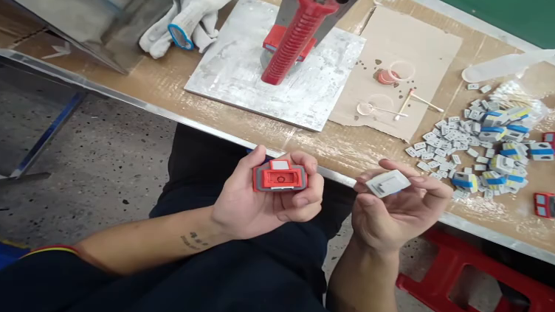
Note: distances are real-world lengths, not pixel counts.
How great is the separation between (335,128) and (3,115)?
1333 mm

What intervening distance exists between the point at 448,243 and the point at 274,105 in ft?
4.38

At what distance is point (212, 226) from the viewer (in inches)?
9.19

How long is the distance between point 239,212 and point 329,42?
0.31m

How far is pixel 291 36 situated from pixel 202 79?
0.18 metres

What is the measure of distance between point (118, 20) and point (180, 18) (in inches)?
2.41

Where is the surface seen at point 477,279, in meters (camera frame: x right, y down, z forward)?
(1.043, 0.848, 1.449)

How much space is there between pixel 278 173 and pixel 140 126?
0.99 metres

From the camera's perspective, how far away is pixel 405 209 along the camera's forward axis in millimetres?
260

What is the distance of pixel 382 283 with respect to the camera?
312 millimetres

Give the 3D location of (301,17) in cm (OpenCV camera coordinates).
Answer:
(1.5, -10.9, 12.4)

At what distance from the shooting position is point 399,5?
337mm

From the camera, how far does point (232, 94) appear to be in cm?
29.0

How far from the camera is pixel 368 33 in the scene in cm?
32.9

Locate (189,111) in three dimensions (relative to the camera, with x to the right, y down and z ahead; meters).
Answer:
(-0.121, -0.081, 0.300)

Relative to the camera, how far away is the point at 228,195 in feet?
0.69

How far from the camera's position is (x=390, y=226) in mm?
246

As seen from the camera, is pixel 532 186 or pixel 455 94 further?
pixel 532 186

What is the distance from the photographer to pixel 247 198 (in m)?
0.21

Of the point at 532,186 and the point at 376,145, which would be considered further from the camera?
the point at 532,186
